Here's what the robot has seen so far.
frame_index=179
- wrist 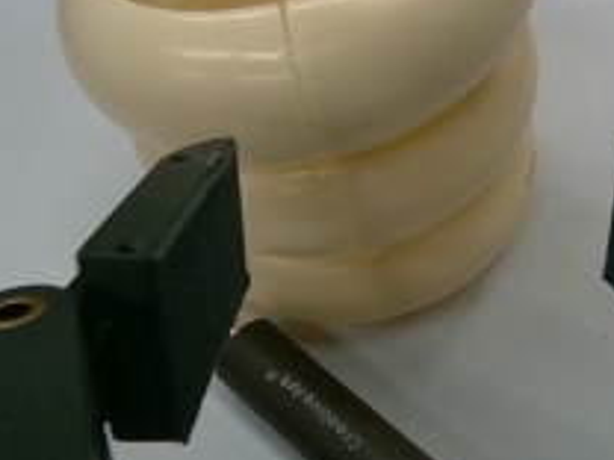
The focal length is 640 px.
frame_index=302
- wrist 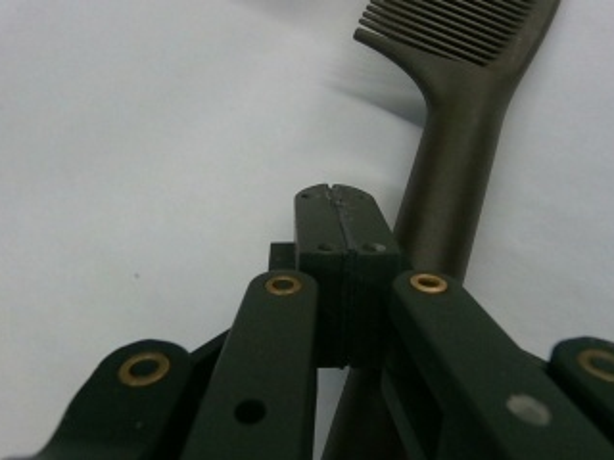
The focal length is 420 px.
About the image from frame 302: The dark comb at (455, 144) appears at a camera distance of 10 centimetres.
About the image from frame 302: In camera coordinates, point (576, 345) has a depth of 6 centimetres.
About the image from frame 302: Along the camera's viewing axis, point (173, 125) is 13 centimetres out.
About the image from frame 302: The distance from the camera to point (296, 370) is 5 centimetres.
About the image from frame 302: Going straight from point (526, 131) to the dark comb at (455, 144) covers 3 centimetres.
